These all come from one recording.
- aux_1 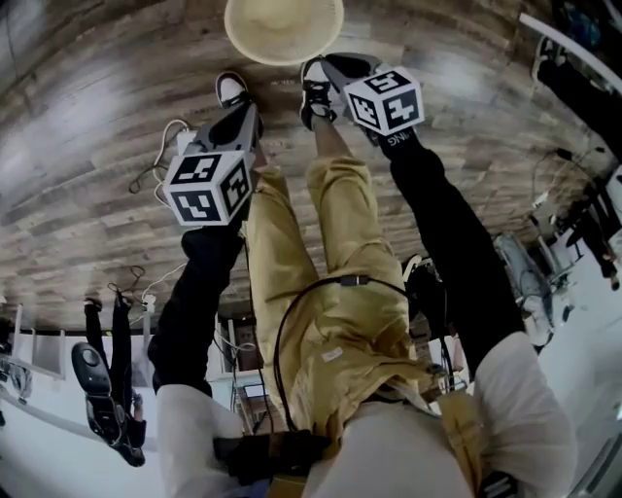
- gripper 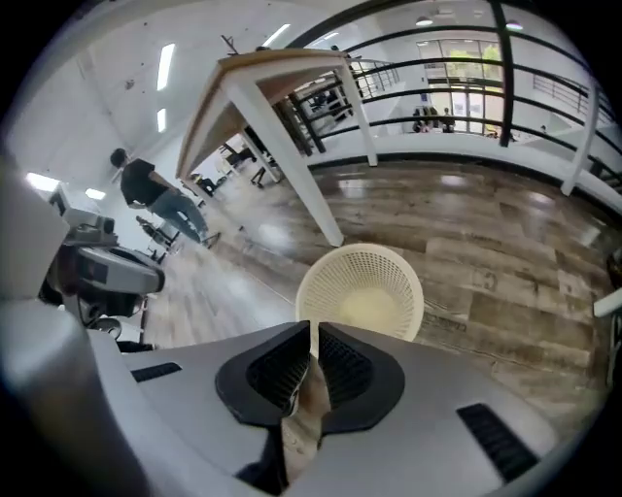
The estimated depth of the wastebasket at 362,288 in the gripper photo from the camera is 44 centimeters.
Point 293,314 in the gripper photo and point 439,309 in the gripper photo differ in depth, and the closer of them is point 439,309 in the gripper photo.
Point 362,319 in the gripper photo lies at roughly 42 centimeters from the camera.
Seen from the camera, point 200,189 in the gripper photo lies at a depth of 99 centimeters.
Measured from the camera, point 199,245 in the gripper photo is 187 centimeters away.
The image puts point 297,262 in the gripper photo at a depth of 77 centimeters.
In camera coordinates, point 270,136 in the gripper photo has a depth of 30 centimeters.
